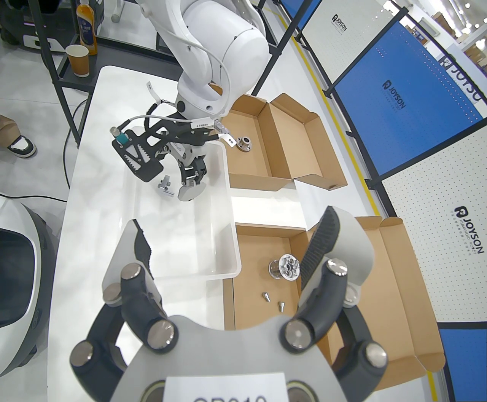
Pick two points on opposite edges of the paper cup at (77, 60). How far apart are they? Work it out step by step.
Actual size ~ 5.4 cm
Edges: (69, 61), (88, 60)
Size in the image = sqrt((88 - 69)**2 + (61 - 60)**2) = 19 px
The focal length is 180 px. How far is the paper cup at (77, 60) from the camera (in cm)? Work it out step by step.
Distance = focal length * actual size / size in the image = 180 * 5.4 / 19 = 51.2 cm
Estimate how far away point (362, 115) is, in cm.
174.0
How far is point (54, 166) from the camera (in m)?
0.743
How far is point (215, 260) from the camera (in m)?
0.397
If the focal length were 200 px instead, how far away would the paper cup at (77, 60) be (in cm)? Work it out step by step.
Distance = focal length * actual size / size in the image = 200 * 5.4 / 19 = 56.8 cm
